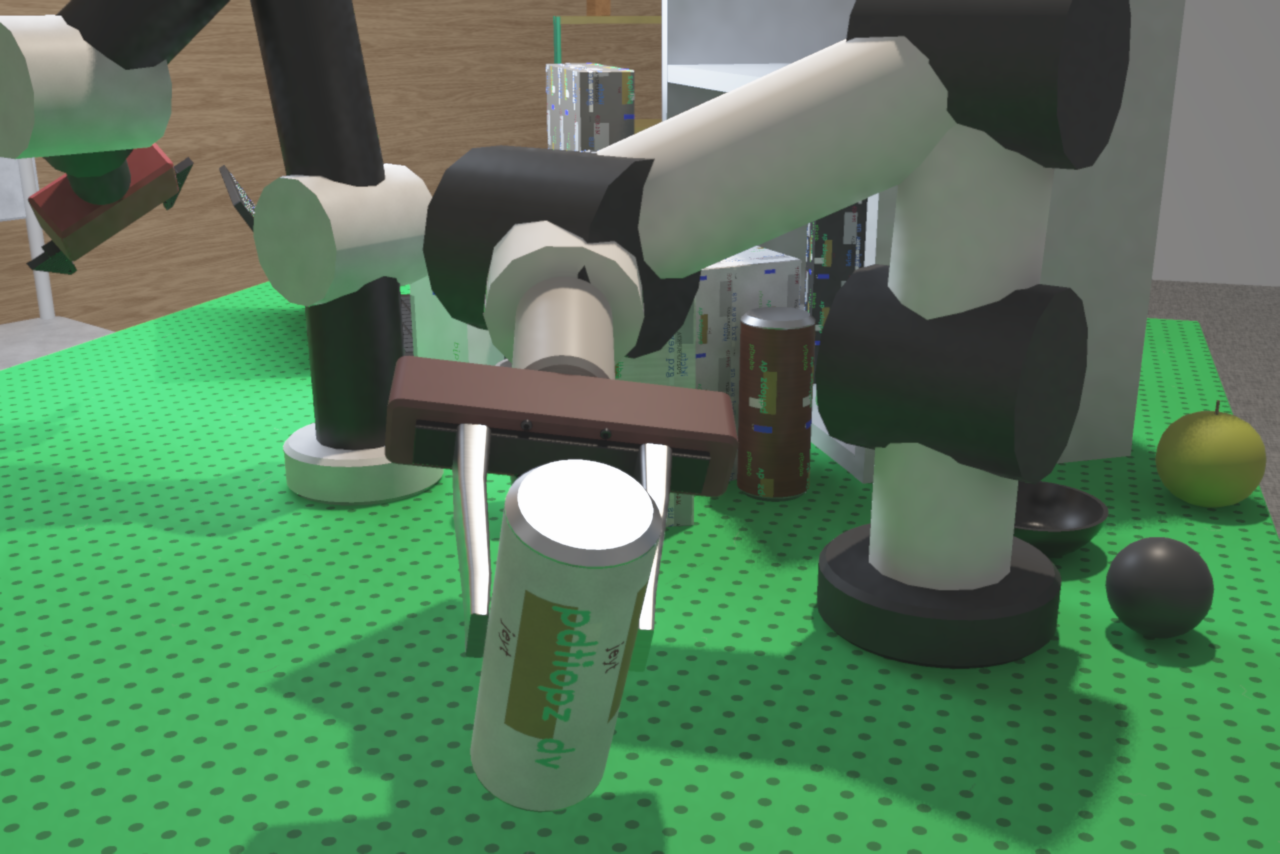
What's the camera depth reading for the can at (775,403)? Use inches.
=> 35.6 inches or so.
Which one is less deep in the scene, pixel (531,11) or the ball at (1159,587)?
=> That would be the ball at (1159,587).
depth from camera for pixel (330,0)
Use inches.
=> Looks like 34.2 inches.
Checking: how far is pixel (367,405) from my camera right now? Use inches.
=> It's about 36.5 inches away.
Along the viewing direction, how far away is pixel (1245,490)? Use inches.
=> Pixel (1245,490) sits about 35.0 inches away.
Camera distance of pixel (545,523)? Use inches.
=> Depth: 16.3 inches.
